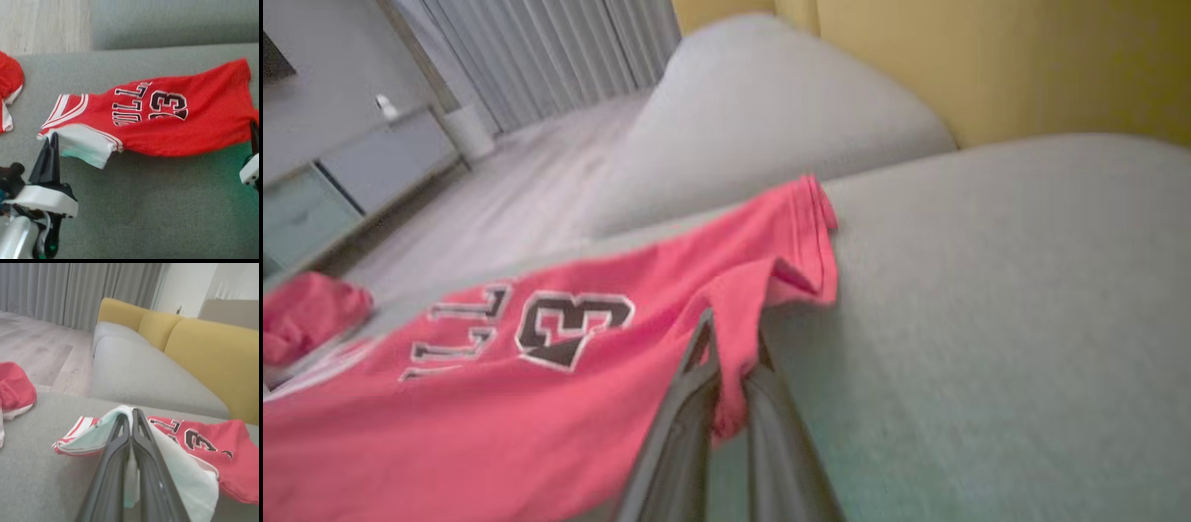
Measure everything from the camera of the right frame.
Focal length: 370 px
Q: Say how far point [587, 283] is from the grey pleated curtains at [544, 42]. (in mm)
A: About 3846 millimeters
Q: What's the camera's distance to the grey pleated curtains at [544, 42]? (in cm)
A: About 326.2 centimeters
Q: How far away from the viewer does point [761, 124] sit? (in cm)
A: About 58.0 centimeters
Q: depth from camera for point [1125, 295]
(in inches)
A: About 7.0 inches
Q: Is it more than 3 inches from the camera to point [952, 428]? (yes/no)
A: Yes
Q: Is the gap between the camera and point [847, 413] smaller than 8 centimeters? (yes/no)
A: No
